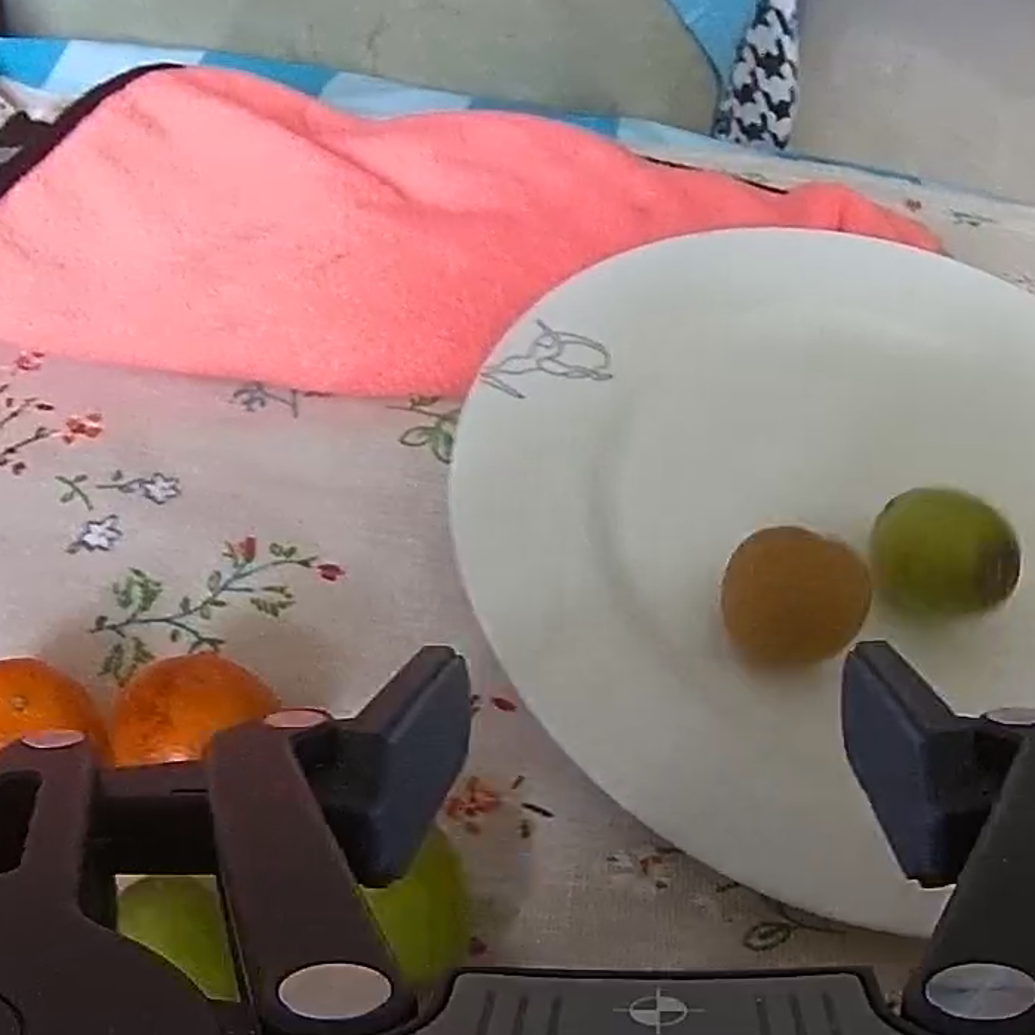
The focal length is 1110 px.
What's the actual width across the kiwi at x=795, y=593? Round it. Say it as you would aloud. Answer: Three centimetres
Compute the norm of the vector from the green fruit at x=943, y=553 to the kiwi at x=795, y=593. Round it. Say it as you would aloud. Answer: Four centimetres
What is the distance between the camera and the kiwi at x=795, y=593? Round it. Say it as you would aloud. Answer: Twenty-one centimetres
